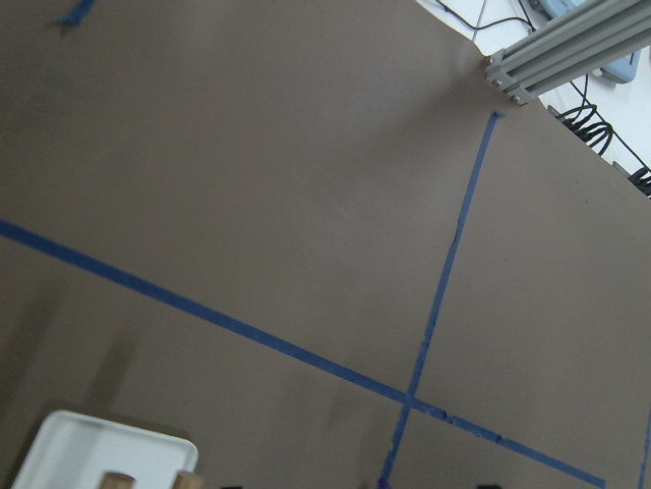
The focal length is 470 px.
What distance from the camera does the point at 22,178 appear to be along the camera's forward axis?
0.326 meters

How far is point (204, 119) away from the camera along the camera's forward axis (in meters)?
0.393

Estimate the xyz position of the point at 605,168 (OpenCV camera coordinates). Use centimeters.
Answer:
(38.6, -10.9, 65.2)

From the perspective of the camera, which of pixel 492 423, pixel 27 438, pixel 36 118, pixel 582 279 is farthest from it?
pixel 582 279

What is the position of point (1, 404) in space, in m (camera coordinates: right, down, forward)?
(-0.211, 0.102, 0.306)

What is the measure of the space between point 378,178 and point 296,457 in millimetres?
266

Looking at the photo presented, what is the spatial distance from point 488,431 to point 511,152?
12.50 inches

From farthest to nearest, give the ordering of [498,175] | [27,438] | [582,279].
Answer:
[582,279] → [498,175] → [27,438]

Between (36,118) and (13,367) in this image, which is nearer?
(13,367)

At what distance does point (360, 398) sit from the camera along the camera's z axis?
429 mm

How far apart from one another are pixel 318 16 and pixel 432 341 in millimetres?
338

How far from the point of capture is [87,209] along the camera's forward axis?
343mm

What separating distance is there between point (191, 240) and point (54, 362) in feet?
0.416

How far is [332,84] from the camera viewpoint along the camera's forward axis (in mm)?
456

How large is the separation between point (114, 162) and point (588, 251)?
1.852 feet

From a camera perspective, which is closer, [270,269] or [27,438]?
[27,438]

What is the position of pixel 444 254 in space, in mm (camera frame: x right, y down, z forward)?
(124, 7, 497)

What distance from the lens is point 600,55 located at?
18.71 inches

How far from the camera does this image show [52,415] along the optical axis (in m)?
0.317

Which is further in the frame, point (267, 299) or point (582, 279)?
point (582, 279)

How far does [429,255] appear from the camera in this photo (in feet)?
1.598

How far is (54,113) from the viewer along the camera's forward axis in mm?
340

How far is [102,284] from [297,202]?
0.566 feet
